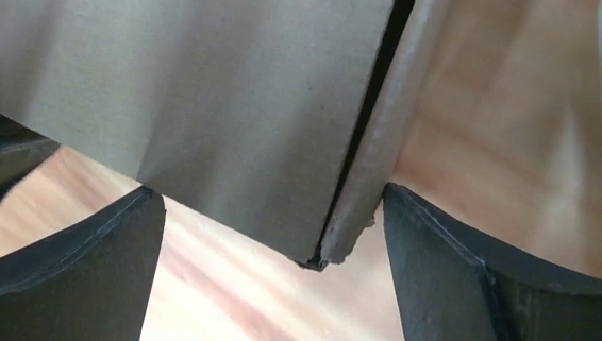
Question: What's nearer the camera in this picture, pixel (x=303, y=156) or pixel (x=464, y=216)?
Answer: Pixel (x=303, y=156) is closer to the camera.

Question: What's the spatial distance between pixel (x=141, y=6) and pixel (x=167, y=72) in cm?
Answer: Around 2.1 centimeters, point to point.

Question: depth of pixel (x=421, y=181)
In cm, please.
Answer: 16.7 centimeters or so.

